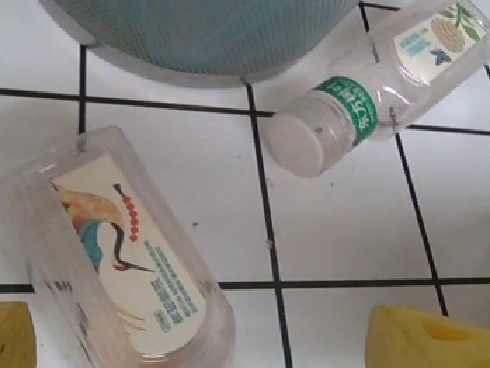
Which way should I push the white cap @ (309, 135) to get it farther from the bottle @ (430, 47): left or right, from the camera's view?
Left
From the camera's view, would pushing the white cap @ (309, 135) on its right side make it slide toward the bottle @ (430, 47)?
No
Ranked by vertical place in the image, with rank 1 nearest the top edge, which of the white cap @ (309, 135) or the bottle @ (430, 47) has the higher-numbered rank?
The white cap
